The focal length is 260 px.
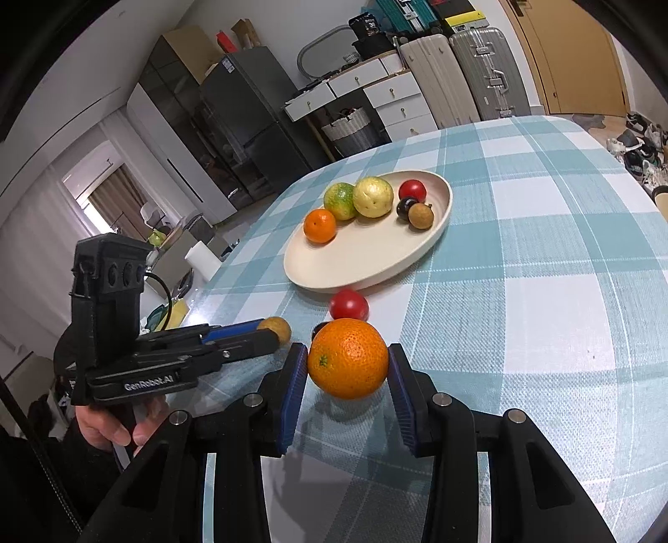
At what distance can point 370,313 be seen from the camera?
217mm

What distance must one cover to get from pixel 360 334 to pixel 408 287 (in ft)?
0.365

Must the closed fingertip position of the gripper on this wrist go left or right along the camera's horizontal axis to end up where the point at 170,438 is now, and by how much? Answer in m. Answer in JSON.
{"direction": "left", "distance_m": 0.054}

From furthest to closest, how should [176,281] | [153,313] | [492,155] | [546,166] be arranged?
1. [176,281]
2. [153,313]
3. [492,155]
4. [546,166]

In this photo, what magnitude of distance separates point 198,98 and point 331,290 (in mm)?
2876

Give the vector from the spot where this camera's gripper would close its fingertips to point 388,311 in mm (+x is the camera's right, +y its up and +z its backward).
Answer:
(34, 17, -79)

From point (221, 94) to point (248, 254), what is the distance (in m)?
2.187

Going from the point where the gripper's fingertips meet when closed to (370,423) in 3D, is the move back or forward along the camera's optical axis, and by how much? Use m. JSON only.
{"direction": "forward", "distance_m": 0.021}

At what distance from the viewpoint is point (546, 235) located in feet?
0.551

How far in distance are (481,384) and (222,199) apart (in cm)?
347.5

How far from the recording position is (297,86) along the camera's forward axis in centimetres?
179.7

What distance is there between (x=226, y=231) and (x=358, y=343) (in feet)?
11.011

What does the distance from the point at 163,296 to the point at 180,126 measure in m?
2.410

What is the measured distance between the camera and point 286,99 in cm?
175.9

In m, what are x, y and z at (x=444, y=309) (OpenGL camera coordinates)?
(0.074, -0.016, -0.181)

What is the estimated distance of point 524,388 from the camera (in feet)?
0.374

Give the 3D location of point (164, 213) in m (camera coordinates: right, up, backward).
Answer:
(-2.672, 1.102, -2.954)

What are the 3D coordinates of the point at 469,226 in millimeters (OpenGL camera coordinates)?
(122, 61, -225)

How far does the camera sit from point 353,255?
281 millimetres

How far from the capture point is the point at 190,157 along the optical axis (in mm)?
2418

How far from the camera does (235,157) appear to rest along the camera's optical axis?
2.358m

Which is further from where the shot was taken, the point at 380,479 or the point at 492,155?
the point at 492,155

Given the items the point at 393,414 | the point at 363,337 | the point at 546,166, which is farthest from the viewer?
the point at 546,166

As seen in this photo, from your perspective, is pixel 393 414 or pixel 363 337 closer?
pixel 363 337

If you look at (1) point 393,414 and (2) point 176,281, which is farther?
(2) point 176,281

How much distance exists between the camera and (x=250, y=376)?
0.237 m

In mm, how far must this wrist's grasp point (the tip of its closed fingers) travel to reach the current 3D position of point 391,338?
68
